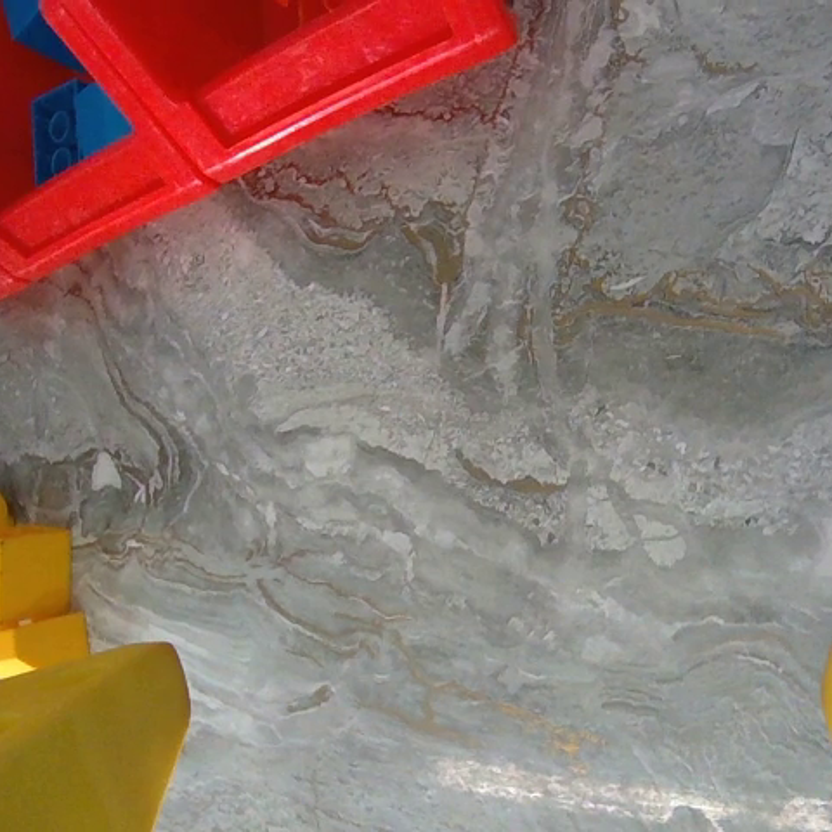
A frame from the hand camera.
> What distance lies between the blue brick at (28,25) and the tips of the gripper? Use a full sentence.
Measured from the fingertips, the blue brick at (28,25) is 13.5 inches away.
